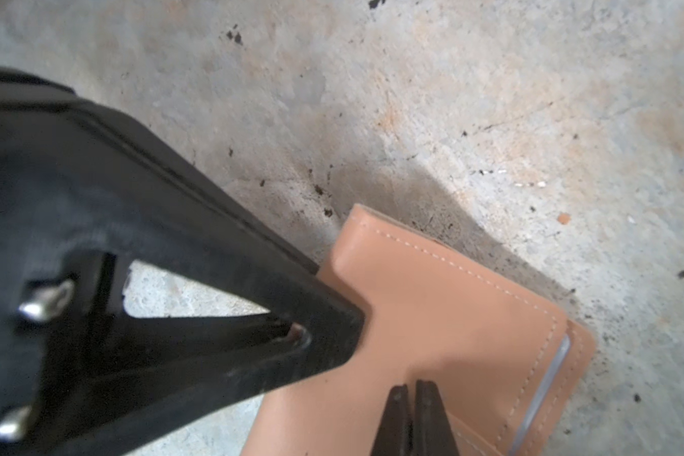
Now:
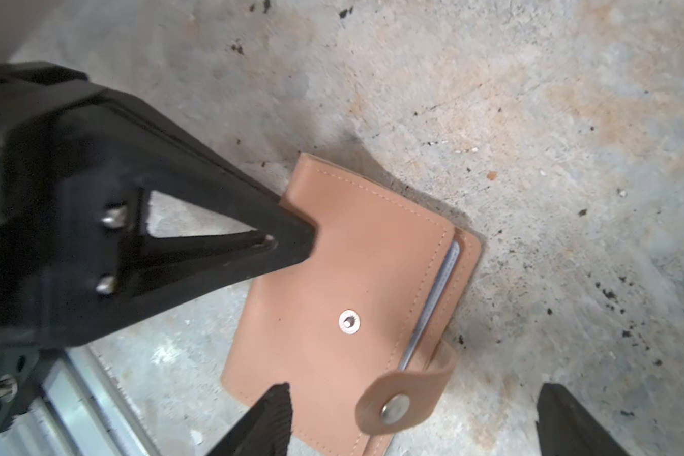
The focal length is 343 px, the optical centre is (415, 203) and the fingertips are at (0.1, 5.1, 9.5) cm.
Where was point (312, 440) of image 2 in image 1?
out of view
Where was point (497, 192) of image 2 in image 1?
[569, 240]
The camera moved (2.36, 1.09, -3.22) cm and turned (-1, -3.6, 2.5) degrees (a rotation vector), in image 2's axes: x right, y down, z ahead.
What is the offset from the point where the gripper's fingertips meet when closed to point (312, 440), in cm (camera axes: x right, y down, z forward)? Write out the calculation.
Same point in image 1: out of view, so can't triangulate
Depth ≈ 14.7 cm
Right of the camera ≈ -4.4 cm
Down from the camera ≈ 9.4 cm
From the fingertips = (right, down, depth) - fingertips = (-4.4, 9.4, 14.7) - (0.1, 5.1, 9.5) = (-4.5, 4.3, 5.2) cm
Between the fingers? no
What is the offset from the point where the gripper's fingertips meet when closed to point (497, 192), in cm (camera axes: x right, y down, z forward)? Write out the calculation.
Same point in image 1: (569, 240)
Lens distortion: small
With the camera's turn undone = (569, 240) rotated by (1, 3.6, -2.5) degrees = (597, 228)
Parallax in x = 597 - 497 = 100 px
Pixels from centre = 597 - 415 = 182 px
Depth = (focal length · move right - pixels from centre · move ahead) / parallax = (343 · 2.36 - 182 · (-3.22)) / 100 = (809.48 - (-586.04)) / 100 = 1395.52 / 100 = 14.0 cm
Right of the camera = (x - centre x) · depth / focal length = (497 - 415) · 14.0 / 343 = 3.3 cm
Down from the camera = (y - centre y) · depth / focal length = (192 - 203) · 14.0 / 343 = -0.4 cm
From the fingertips = (right, down, depth) - fingertips = (3.3, -0.4, 14.0) - (0.1, 5.1, 9.5) = (3.2, -5.5, 4.5) cm
Between the fingers? no
